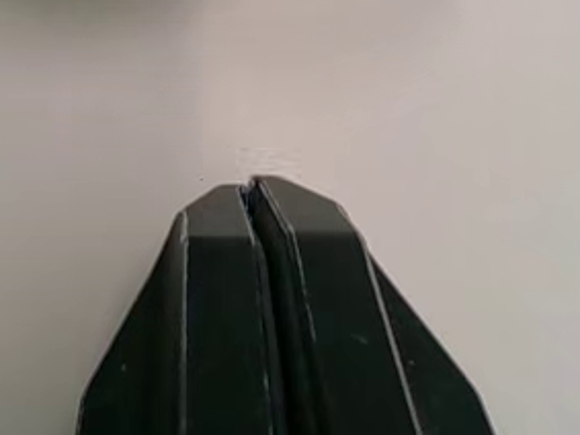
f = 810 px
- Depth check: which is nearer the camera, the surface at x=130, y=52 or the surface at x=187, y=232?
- The surface at x=187, y=232.
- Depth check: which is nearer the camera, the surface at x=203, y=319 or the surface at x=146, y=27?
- The surface at x=203, y=319.
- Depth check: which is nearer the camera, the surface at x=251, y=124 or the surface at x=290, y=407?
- The surface at x=290, y=407.
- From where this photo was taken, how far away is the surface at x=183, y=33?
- About 11.5 cm.
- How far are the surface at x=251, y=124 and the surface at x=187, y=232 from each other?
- About 3.6 cm.
